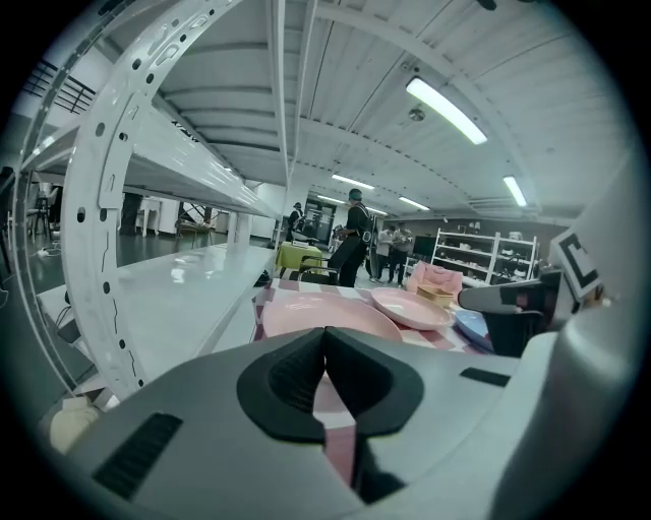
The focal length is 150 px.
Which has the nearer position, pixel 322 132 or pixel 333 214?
pixel 322 132

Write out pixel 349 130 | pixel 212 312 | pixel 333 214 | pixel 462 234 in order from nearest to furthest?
pixel 212 312 < pixel 349 130 < pixel 462 234 < pixel 333 214

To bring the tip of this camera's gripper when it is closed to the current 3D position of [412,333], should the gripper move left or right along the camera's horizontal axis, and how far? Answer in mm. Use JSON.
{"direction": "right", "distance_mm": 203}

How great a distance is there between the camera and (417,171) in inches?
115.66

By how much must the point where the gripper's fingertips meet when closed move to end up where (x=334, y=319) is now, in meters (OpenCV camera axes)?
(0.017, 0.091, 0.215)

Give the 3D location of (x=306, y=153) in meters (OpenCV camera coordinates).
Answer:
(-0.406, -2.560, 3.462)

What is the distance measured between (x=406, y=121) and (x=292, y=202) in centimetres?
431.3

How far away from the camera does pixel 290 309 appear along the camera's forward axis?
1.034 ft

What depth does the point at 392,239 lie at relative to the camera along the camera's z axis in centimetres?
372.0

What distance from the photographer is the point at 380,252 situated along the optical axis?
3788mm

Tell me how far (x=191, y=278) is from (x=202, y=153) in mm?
621

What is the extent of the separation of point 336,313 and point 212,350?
0.332 meters

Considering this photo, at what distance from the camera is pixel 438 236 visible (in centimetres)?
438.2

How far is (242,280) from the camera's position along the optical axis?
711mm

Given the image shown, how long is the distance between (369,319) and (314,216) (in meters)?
5.443

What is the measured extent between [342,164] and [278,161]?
3239 millimetres

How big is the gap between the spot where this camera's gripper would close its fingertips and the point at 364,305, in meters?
0.265

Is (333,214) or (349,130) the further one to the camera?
(333,214)

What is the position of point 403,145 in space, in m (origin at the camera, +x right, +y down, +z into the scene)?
(1.495, -2.030, 2.298)

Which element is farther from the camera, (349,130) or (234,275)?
(349,130)

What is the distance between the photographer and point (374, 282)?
3.669 meters

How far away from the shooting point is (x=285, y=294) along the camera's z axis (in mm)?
404

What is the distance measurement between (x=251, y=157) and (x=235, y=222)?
39.07 inches

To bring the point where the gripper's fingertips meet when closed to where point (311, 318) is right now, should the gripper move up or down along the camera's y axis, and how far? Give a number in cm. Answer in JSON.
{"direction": "down", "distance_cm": 8.4}

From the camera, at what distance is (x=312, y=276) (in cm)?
158.2

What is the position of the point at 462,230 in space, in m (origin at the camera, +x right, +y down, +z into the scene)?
(4.201, -0.744, 3.646)

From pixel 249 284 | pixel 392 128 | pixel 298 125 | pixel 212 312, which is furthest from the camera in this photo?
pixel 392 128
